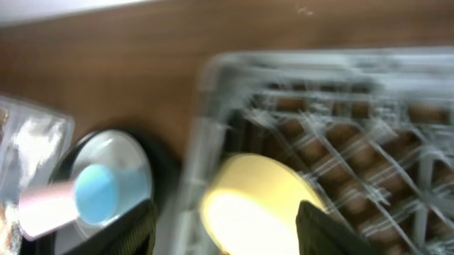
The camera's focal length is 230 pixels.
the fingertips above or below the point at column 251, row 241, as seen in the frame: above
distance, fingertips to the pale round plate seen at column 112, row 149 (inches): 14.7
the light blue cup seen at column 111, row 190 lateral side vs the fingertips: left
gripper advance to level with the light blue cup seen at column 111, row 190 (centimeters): 17.0
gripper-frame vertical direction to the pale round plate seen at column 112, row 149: down
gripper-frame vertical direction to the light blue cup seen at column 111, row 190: down
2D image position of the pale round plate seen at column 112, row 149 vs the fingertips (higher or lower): higher
